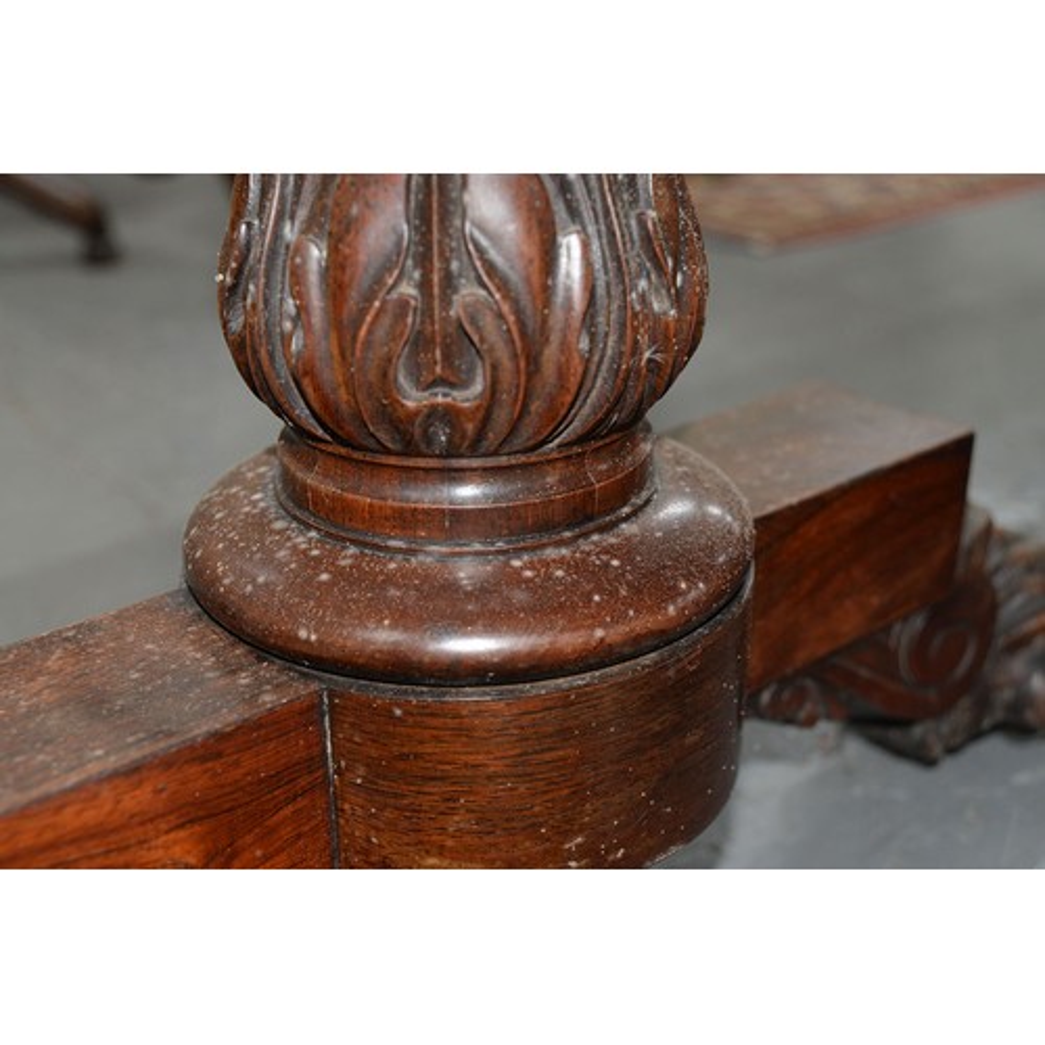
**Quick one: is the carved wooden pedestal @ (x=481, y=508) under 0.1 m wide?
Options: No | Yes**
No

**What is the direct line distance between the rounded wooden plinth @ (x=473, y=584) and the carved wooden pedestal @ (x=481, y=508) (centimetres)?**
2.2 cm.

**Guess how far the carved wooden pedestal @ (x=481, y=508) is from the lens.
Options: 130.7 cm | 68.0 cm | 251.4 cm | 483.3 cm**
68.0 cm

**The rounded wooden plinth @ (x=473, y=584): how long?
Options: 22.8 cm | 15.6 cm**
15.6 cm

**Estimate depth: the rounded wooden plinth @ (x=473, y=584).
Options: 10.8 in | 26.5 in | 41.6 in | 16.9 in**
26.5 in

